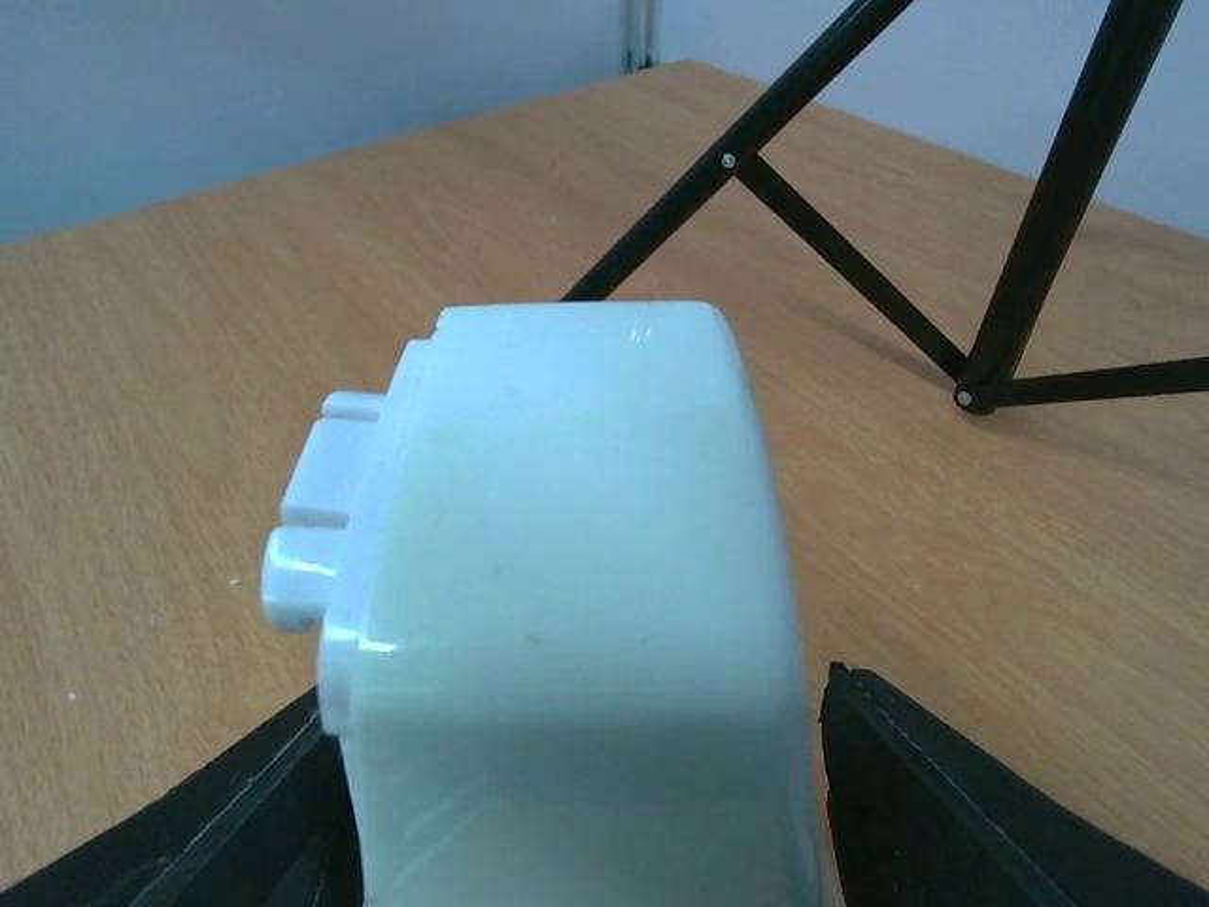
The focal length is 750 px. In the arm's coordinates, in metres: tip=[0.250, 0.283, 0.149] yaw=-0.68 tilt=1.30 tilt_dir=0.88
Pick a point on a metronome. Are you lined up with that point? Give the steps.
Metronome: pixel (569, 605)
Where the gripper would land if lowered straight down: (604, 711)
Error right in the image ≈ -0.003 m
Error up in the image ≈ -0.009 m, ignoring height (the point only appears above the landing spot because of the viewpoint)
Image right, in the arm's axes = (cos(yaw), sin(yaw)) = (cos(-0.68), sin(-0.68)) = (0.778, -0.629)
Image up, in the arm's axes = (-sin(yaw), cos(yaw)) = (0.629, 0.778)
Move = error right · image right + error up · image up = -0.003 · (0.778, -0.629) + (-0.009) · (0.629, 0.778) = (-0.008, -0.005) m
New position = tip + move = (0.250, 0.283) + (-0.008, -0.005) = (0.242, 0.278) m
Distance to move = √((-0.008)² + (-0.005)²) = 0.009 m
Lined up (within 0.02 m)? 0.009 < 0.02, so yes
